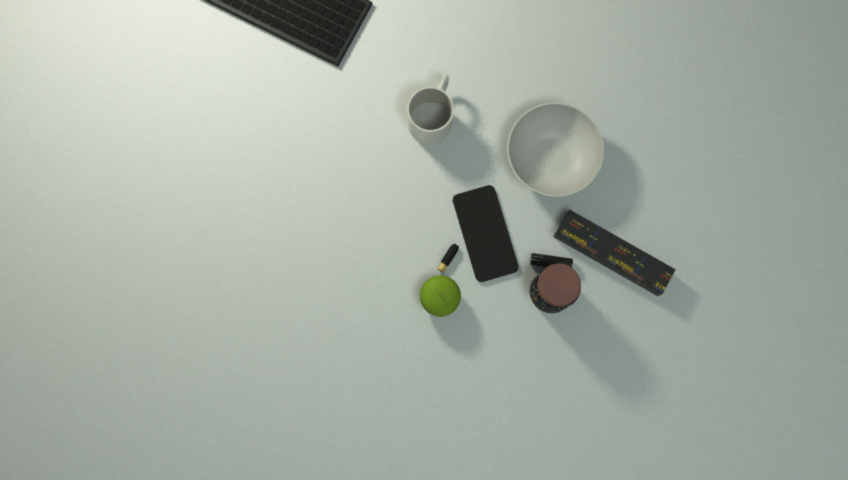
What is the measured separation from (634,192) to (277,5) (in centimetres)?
69.9

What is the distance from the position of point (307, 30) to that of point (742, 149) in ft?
2.557

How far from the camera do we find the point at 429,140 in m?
1.690

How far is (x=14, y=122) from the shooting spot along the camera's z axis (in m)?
1.722

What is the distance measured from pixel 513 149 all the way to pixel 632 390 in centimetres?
44.8

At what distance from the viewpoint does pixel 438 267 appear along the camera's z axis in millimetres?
1673

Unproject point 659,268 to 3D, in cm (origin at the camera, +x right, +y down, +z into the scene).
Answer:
(38.9, 4.7, 165.0)

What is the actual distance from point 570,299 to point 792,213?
0.443 m

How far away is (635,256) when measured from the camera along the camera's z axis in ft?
5.424

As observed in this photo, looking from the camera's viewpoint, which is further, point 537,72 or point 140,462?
point 537,72

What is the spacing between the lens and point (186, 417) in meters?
1.644

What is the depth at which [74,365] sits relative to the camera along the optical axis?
5.435ft

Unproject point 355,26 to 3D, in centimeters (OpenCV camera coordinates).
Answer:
(-11.9, -37.2, 173.7)

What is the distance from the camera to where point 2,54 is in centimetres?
174.1

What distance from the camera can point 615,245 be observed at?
165.6 cm

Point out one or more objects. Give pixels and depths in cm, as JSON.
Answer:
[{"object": "phone", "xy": [485, 233], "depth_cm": 168.6}, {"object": "plug", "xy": [448, 257], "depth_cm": 167.2}]
